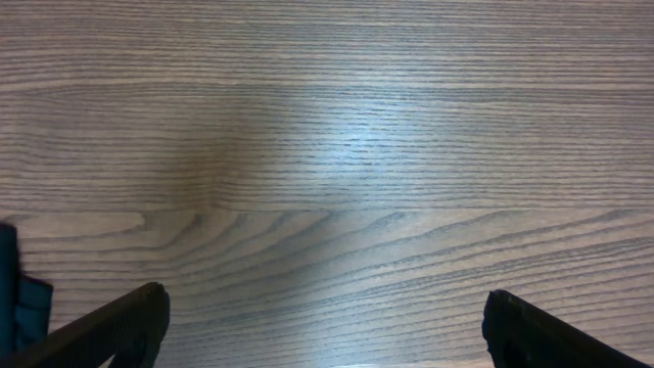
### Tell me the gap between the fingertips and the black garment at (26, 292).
24.1 cm.

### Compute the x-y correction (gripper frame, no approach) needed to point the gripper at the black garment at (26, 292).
Left 20.3 cm, down 9.0 cm.

